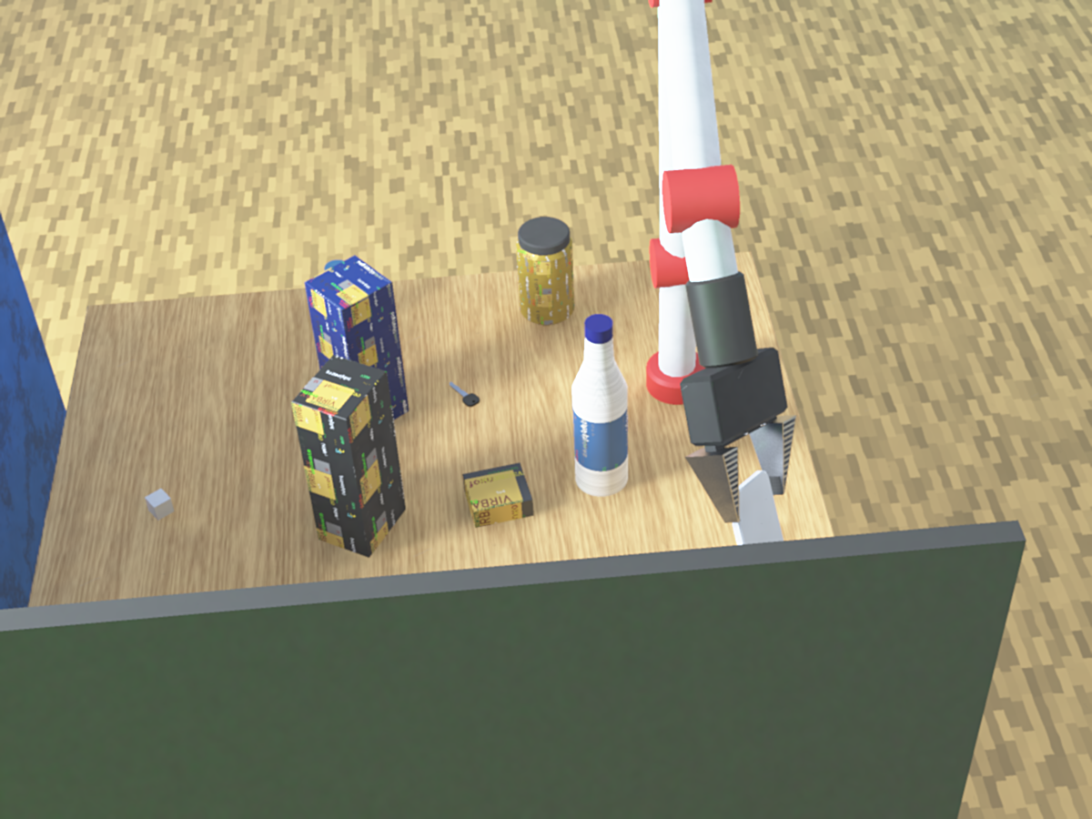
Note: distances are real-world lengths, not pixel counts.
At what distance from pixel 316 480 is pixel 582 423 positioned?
0.29 m

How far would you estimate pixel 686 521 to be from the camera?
1783mm

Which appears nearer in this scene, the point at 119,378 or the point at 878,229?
the point at 119,378

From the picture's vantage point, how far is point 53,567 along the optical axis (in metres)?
1.77

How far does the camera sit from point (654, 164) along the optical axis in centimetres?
370.2

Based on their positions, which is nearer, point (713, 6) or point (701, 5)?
point (701, 5)

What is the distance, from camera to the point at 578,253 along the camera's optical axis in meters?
3.47

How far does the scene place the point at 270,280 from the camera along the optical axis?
3.44 meters

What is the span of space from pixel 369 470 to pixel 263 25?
9.224ft

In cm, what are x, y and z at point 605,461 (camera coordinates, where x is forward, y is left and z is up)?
(177.9, -6.6, -5.8)

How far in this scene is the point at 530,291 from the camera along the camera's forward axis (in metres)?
2.00

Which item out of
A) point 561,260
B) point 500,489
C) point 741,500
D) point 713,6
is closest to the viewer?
point 741,500

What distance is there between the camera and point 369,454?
168.7 centimetres

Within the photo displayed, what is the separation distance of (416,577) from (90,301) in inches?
96.26

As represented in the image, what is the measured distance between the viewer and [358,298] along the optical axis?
5.830 feet

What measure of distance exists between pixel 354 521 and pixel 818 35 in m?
2.75

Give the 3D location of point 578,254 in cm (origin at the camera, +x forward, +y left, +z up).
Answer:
(346.4, -7.0, 33.5)
